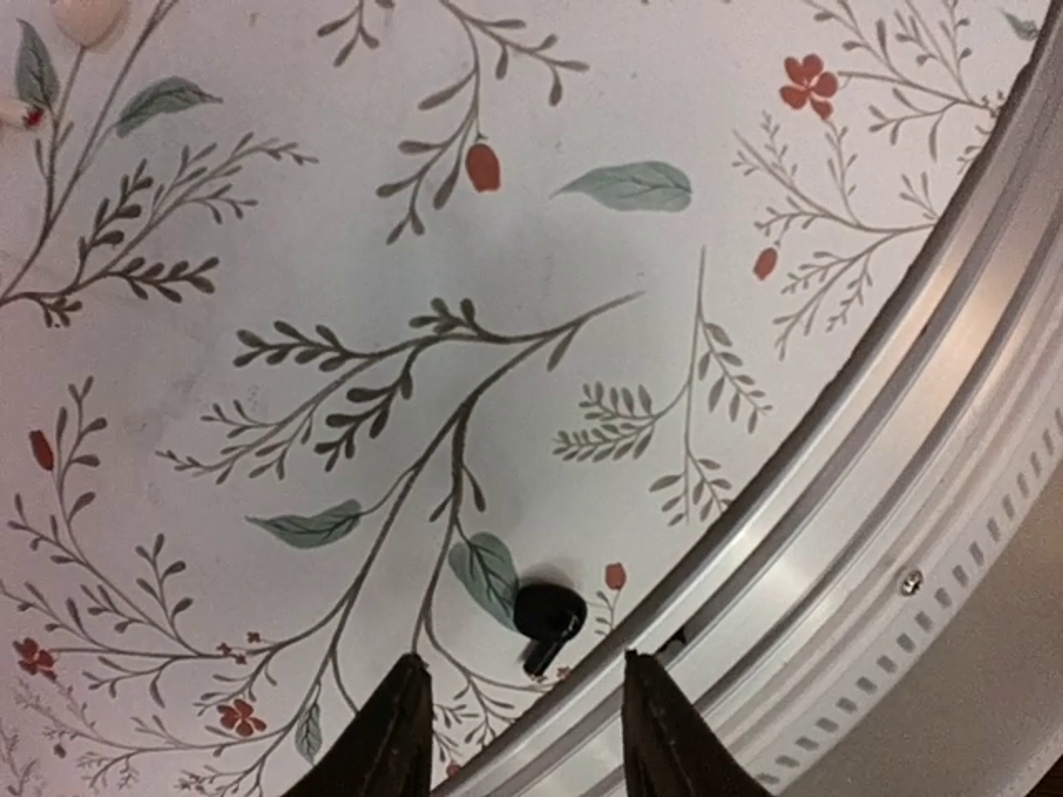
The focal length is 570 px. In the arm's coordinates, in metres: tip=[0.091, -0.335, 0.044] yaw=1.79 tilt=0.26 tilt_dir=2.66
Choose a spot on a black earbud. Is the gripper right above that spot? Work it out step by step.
Black earbud: at (548, 610)
Where the gripper would land: (499, 560)
Gap right in the image ≈ 0.011 m
Gap up in the image ≈ -0.013 m
Image right, in the arm's axes = (cos(yaw), sin(yaw)) = (cos(1.79), sin(1.79)) = (-0.217, 0.976)
Image up, in the arm's axes = (-sin(yaw), cos(yaw)) = (-0.976, -0.217)
Move = gap right × image right + gap up × image up = 0.011 × (-0.217, 0.976) + (-0.013) × (-0.976, -0.217) = (0.010, 0.014) m
Goal = tip + move = (0.091, -0.335) + (0.010, 0.014) = (0.101, -0.321) m
Distance to move = √(0.010² + 0.014²) = 0.017 m
Lined up (within 0.02 m)? 0.017 < 0.02, so yes
